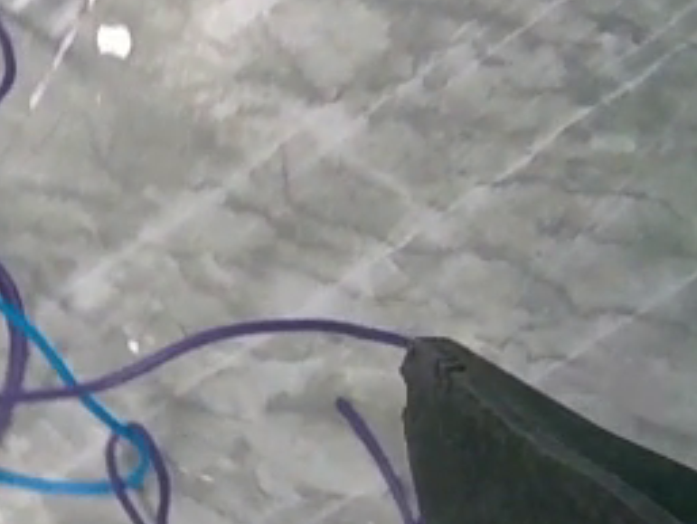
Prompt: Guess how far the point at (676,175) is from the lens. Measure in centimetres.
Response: about 23 centimeters

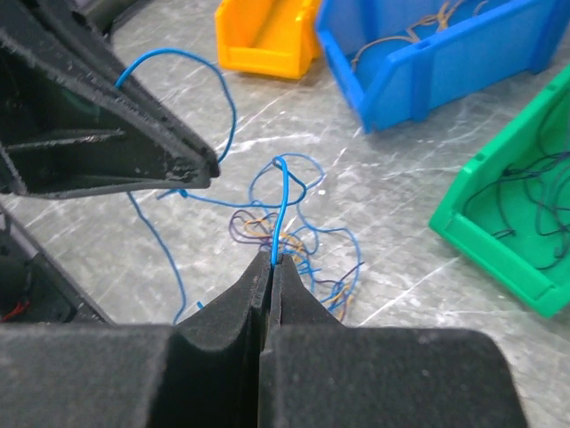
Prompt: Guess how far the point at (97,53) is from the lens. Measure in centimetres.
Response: about 15 centimeters

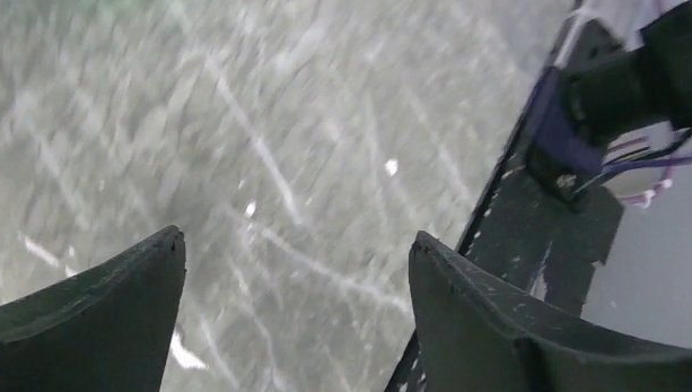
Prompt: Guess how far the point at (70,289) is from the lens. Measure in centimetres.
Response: about 9 centimeters

